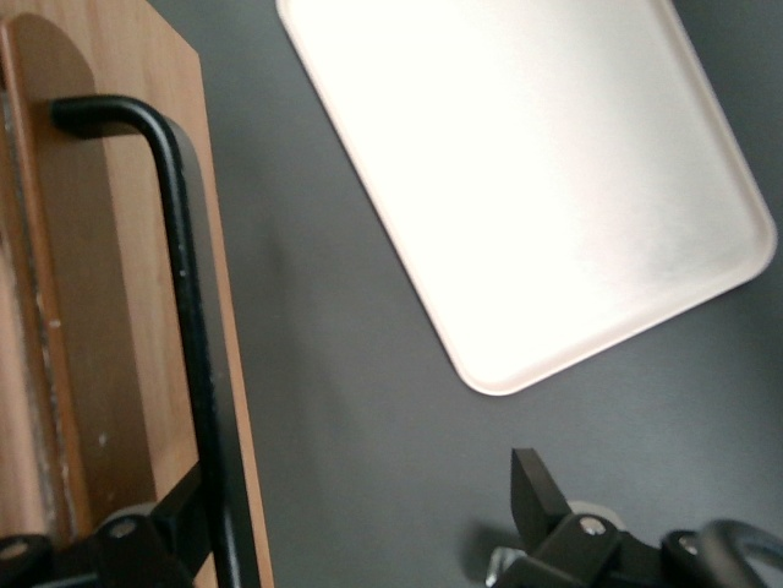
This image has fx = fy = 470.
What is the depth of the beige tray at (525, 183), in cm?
36.3
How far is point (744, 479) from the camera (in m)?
0.385
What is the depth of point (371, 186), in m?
0.378
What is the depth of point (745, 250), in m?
0.369
